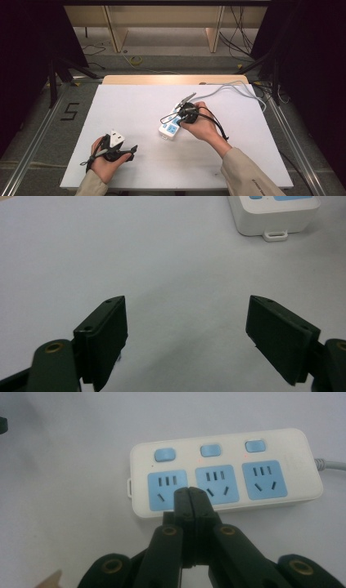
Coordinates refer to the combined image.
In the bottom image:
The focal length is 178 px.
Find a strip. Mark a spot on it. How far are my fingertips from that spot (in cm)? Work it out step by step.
Where the fingertips would meet: pixel (186, 500), depth: about 11.2 cm
Strip: pixel (285, 453), depth: about 16.1 cm
Forward = object depth - fingertip depth = 16.1 - 11.2 = 4.9 cm
Right of the fingertips: about 9.5 cm
Down from the fingertips: about -4.0 cm
Distance = sqrt(forward^2 + right^2 + down^2) = sqrt(4.9^2 + 9.5^2 + (-4.0)^2) = 11.4 cm
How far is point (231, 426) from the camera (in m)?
0.205
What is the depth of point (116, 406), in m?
0.212
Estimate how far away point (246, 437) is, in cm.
16.6
